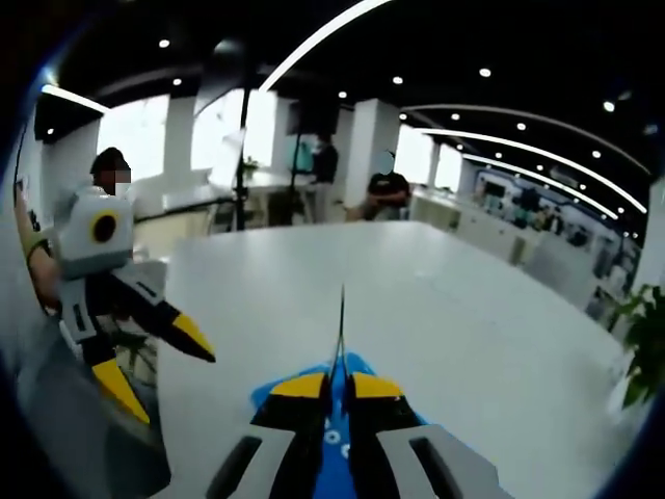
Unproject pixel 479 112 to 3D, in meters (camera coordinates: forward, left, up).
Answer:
(2.492, -2.491, 2.654)

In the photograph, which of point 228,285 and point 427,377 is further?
point 228,285

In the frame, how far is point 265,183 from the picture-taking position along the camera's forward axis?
2.04 meters

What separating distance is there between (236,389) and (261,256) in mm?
378

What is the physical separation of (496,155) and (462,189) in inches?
56.07

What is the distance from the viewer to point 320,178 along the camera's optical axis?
220.3cm

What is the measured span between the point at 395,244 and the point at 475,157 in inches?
232.24

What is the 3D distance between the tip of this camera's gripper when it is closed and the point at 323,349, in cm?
18.3

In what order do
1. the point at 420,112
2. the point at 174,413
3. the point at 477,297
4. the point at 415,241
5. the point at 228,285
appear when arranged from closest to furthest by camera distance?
the point at 174,413
the point at 228,285
the point at 477,297
the point at 415,241
the point at 420,112

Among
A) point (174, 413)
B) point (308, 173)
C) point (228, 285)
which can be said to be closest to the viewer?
point (174, 413)

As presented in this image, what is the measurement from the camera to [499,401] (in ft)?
0.68

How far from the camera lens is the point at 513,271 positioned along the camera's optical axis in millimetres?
694

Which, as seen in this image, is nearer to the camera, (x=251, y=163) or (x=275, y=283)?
(x=275, y=283)

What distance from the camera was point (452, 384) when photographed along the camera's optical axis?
9.81 inches

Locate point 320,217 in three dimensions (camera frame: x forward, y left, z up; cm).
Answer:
(236.6, 16.2, 52.9)

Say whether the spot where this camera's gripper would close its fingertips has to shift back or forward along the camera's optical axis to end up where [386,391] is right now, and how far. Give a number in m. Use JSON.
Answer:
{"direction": "back", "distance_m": 0.044}

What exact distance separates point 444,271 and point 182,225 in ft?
11.13

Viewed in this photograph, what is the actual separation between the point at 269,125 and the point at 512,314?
14.012ft

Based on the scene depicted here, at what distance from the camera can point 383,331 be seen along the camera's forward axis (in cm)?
34.7

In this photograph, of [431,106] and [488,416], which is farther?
[431,106]

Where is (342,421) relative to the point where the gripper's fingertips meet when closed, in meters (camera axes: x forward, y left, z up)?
(0.072, -0.004, -0.107)

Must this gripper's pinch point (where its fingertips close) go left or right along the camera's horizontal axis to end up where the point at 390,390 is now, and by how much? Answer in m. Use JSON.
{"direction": "right", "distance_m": 0.020}

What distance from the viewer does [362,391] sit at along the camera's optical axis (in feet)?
0.27

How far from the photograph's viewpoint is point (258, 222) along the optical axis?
2.68 metres

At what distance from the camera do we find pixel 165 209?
0.53 m

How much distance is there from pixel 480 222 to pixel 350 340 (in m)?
2.48

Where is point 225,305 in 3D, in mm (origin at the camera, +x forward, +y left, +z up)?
(352, 193, -69)
